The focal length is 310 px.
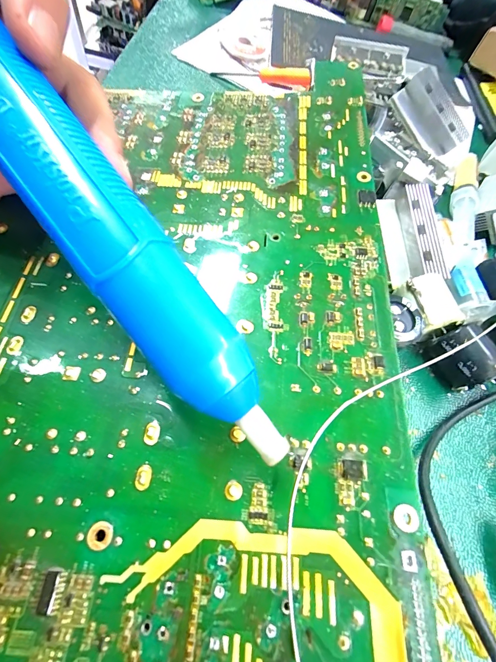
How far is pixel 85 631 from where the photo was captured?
3.34 inches

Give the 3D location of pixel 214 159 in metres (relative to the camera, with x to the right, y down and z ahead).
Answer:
(-0.019, -0.094, 0.170)

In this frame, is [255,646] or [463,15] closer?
[255,646]

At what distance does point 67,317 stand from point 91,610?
97mm

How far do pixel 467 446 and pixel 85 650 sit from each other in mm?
190

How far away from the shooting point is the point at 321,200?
0.157 m

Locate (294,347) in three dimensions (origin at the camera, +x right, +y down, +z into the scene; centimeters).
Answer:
(1.8, 0.7, 12.3)

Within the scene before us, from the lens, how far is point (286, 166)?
0.546ft

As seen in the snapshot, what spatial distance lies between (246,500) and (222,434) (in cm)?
2.2

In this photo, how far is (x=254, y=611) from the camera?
0.289ft

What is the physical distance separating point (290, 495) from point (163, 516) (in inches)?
1.61

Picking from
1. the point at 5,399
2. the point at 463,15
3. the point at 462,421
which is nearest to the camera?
the point at 5,399

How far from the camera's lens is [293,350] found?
4.81 inches

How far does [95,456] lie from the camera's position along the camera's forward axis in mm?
104

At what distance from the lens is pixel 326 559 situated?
94 millimetres

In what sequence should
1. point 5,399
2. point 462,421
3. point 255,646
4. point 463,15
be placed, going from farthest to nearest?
point 463,15 → point 462,421 → point 5,399 → point 255,646

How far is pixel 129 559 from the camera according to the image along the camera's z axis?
3.63 inches

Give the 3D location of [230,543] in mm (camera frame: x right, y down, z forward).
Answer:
(-5, 65, 95)

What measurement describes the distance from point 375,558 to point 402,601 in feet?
0.039

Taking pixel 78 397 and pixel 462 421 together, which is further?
pixel 462 421

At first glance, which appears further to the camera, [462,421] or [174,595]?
[462,421]

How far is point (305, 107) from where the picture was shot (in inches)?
7.36

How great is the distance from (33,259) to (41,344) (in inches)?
1.72
